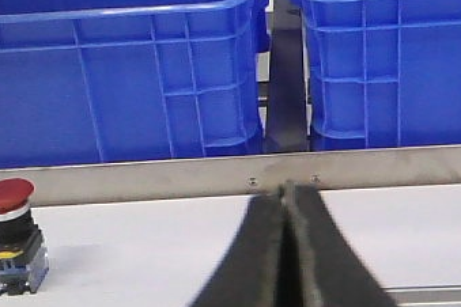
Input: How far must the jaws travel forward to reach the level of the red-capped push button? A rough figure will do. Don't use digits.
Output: Thirty centimetres
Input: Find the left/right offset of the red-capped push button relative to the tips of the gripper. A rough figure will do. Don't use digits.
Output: Nineteen centimetres to the left
